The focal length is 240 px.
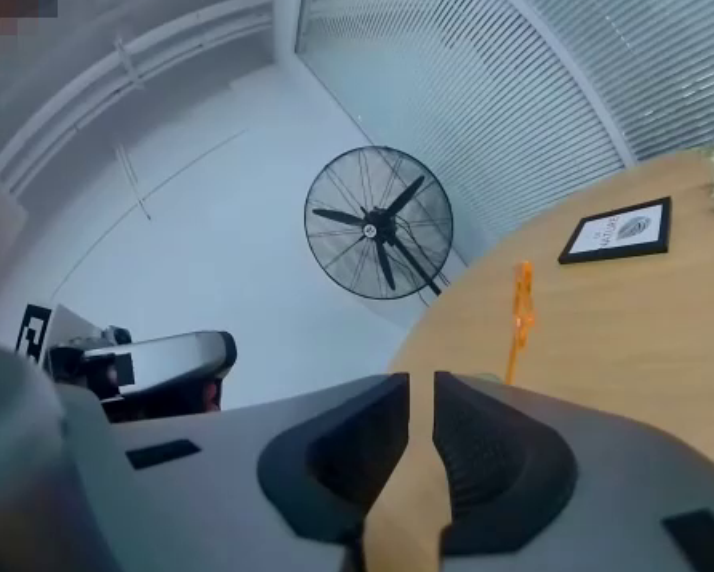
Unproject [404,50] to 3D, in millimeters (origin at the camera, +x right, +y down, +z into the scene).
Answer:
(136, -968, 718)

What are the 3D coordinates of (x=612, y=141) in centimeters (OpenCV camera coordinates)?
(72.1, -41.3, 37.1)

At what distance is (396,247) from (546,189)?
76.6 centimetres

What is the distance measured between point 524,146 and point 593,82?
33.0 cm

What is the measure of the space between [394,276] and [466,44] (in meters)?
1.072

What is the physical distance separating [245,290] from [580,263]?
1543 mm

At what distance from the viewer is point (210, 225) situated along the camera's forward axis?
1.407m

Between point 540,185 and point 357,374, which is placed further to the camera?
point 357,374

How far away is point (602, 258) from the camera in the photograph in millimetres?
268

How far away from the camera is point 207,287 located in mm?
1407

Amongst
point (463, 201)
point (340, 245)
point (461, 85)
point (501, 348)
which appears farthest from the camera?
point (340, 245)

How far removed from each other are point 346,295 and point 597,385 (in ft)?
4.530

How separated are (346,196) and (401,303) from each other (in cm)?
76.5

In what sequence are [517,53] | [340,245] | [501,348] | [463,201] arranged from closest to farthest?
[501,348], [517,53], [463,201], [340,245]

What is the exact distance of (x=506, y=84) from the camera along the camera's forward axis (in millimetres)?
525

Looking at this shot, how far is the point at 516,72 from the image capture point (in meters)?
0.472

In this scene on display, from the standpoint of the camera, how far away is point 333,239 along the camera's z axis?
4.122ft

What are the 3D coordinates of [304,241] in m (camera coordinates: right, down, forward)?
(-0.320, -0.266, 1.479)

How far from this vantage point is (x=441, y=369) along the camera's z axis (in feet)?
1.398

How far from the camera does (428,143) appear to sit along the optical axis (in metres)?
0.999

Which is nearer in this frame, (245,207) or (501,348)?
(501,348)

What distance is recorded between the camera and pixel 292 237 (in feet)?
4.827

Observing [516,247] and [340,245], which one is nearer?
[516,247]
